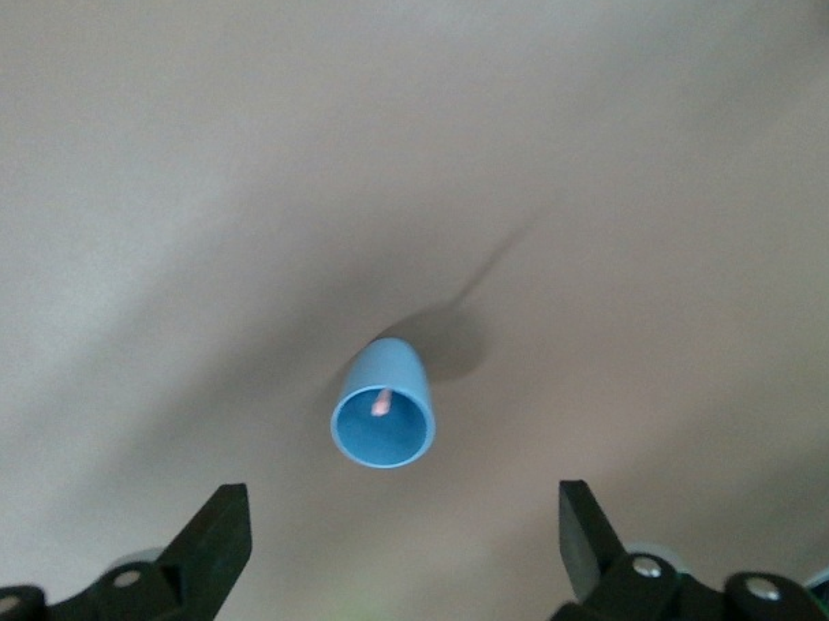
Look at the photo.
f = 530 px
Input: Please report the left/right offset of the chopstick @ (381, 403) from the gripper.
Output: Left by 39mm.
Input: How far ahead of the fingertips, along the approach axis, is the chopstick @ (381, 403)?
Output: 303mm.
